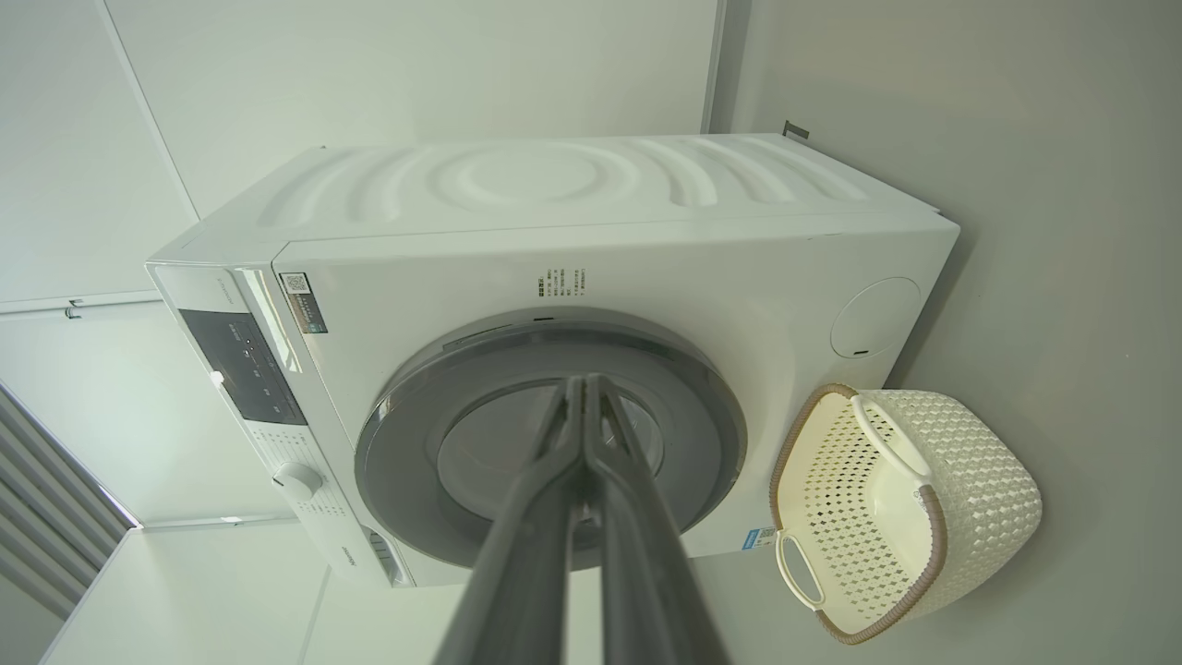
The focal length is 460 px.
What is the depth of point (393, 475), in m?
0.512
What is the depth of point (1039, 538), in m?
0.420
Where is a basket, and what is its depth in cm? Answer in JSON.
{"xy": [917, 474], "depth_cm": 40.1}
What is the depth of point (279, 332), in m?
0.427
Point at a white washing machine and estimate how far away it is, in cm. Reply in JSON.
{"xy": [425, 278], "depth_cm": 41.3}
